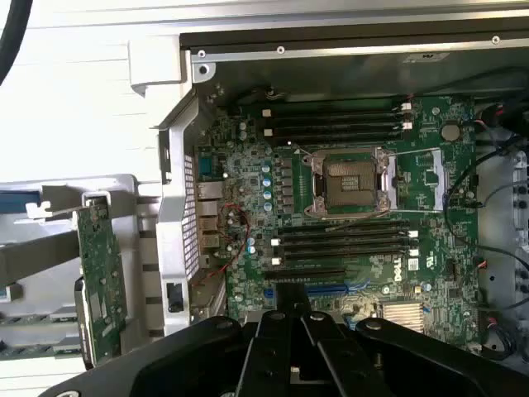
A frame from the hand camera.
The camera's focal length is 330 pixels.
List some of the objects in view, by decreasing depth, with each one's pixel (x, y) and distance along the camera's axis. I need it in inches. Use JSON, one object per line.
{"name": "silver heatsink", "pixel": [409, 314], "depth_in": 14.2}
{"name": "green circuit board", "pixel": [273, 185], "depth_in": 14.2}
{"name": "green computer motherboard", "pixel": [341, 199], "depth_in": 14.2}
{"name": "black cable", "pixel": [509, 343], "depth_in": 14.2}
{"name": "green circuit board", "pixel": [99, 249], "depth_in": 12.5}
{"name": "black cable", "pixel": [517, 70], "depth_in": 11.2}

